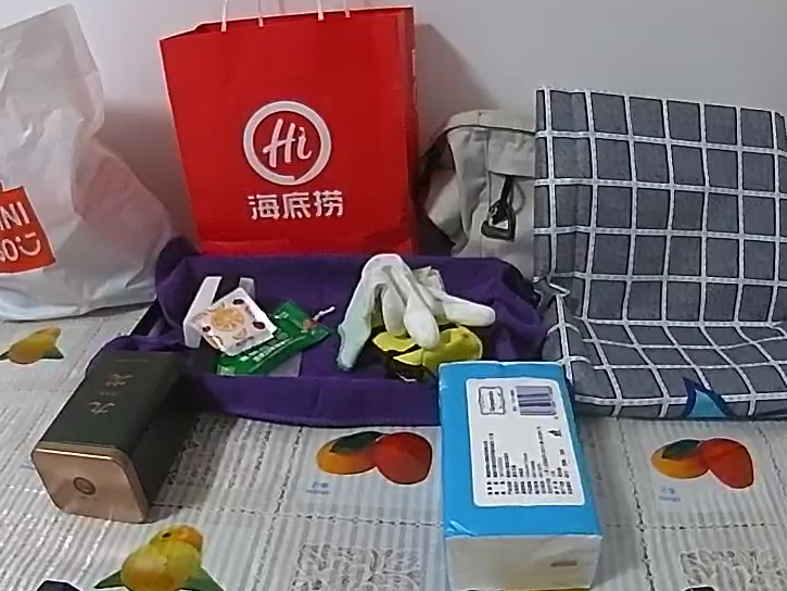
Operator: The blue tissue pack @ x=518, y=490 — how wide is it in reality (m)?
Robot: 0.089 m.
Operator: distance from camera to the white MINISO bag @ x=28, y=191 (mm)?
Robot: 551 mm.
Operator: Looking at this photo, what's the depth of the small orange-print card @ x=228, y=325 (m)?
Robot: 0.573 m.
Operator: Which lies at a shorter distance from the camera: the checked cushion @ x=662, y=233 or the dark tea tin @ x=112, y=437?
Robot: The dark tea tin.
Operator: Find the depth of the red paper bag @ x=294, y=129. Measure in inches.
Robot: 23.3 in.
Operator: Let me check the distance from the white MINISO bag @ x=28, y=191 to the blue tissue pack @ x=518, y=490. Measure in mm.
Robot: 510 mm.
